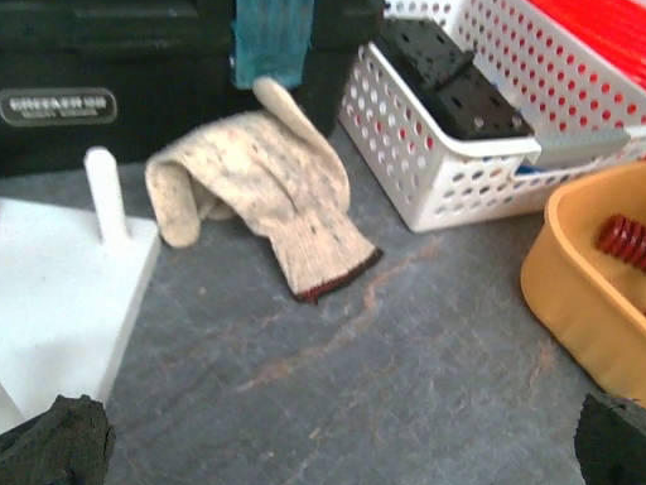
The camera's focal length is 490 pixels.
Prompt: What's the distance to the knitted glove located at <269, 185> from the camera position, in centimetres?
Response: About 30.0 cm

Prompt: the camera and the white perforated basket located at <439, 153> less than 40 cm apart?
Response: Yep

Prompt: closer to camera: the counter located at <376, 406> or the spot at <242, 58>?
Response: The counter located at <376, 406>

Prompt: If you measured from the camera, would the spot at <582, 37> or the spot at <169, 401> be closer?
Response: The spot at <169, 401>

Prompt: Is the spot at <32, 273> at a shallower depth than the spot at <472, 187>?
Response: Yep

Prompt: How far is the knitted glove located at <269, 185> to the counter located at <376, 406>, in centimetres?
Response: About 14.2 cm

Prompt: Which object has the greater depth, the spot at <152, 130> or the spot at <584, 263>?
Response: The spot at <152, 130>

